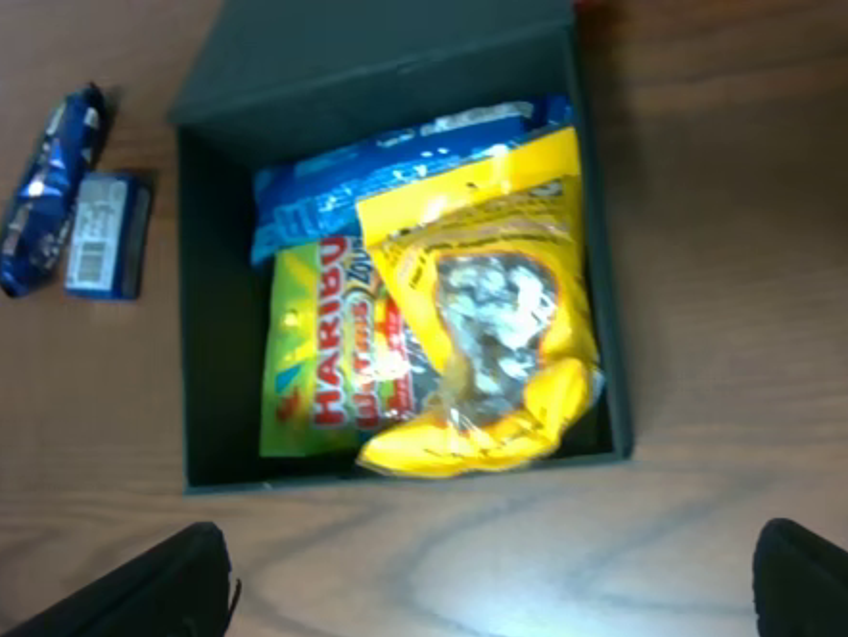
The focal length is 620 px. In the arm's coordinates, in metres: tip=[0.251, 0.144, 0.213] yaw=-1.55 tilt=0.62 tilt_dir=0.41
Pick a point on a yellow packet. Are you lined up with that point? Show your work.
Yellow packet: at (474, 233)
Going straight down, the gripper lands at: (604, 475)
Gap right in the picture ~ -0.047 m
Gap up in the picture ~ 0.106 m
Picture right, in the arm's axes = (cos(yaw), sin(yaw)) = (cos(-1.55), sin(-1.55)) = (0.021, -1.000)
Picture up, in the arm's axes = (-sin(yaw), cos(yaw)) = (1.000, 0.021)
Move = gap right * picture right + gap up * picture up = -0.047 * (0.021, -1.000) + 0.106 * (1.000, 0.021) = (0.105, 0.049) m
Target = tip + move = (0.251, 0.144) + (0.105, 0.049) = (0.356, 0.193) m
Distance to move = sqrt(0.105**2 + 0.049**2) = 0.116 m
Lined up (within 0.02 m)? 0.116 >= 0.02, so no
